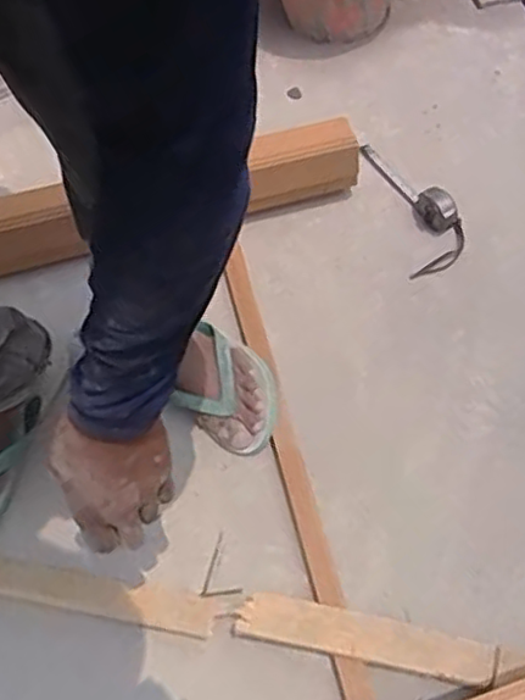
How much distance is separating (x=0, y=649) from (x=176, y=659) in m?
0.190

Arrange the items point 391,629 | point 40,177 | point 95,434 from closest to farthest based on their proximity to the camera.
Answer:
point 95,434
point 391,629
point 40,177

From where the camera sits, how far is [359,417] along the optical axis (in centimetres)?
94.8

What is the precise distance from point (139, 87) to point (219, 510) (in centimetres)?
60.8

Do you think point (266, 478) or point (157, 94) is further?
point (266, 478)

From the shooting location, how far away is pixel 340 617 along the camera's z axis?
75.9 centimetres

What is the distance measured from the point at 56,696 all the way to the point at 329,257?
2.039ft

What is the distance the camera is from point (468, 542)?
829mm

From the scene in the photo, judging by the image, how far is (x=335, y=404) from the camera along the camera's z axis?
37.99 inches

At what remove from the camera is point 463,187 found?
3.708 ft

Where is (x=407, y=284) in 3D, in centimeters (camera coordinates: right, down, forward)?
(20.7, -9.3, 99.2)

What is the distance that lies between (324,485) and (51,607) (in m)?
0.328

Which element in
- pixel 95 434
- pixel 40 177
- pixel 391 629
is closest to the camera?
pixel 95 434

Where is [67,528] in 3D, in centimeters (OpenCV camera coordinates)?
(-21.6, 20.1, 88.3)

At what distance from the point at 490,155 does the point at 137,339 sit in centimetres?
89.0

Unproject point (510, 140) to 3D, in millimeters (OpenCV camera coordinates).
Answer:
(420, -354, 1143)

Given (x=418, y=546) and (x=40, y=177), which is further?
(x=40, y=177)

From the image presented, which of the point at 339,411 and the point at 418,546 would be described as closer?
the point at 418,546

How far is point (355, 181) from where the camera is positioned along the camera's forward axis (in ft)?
3.430

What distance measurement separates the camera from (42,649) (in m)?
0.833

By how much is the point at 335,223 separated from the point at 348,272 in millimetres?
83

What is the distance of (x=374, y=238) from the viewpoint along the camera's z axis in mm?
1033

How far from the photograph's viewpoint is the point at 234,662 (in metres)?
0.784
